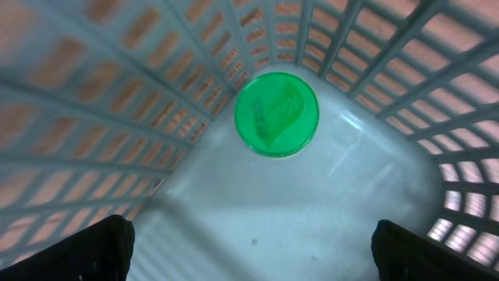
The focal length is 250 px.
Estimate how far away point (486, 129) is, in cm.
16.7
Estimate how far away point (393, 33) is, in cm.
15.6
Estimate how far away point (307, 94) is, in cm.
19.5
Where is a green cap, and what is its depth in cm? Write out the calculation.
Location: (276, 115)
Edges: (276, 72), (276, 157)
Span in the image = 157 - 72 = 85 px
True span: about 6.6 cm
Distance = focal length * true span / span in the image = 250 * 6.6 / 85 = 19.4 cm
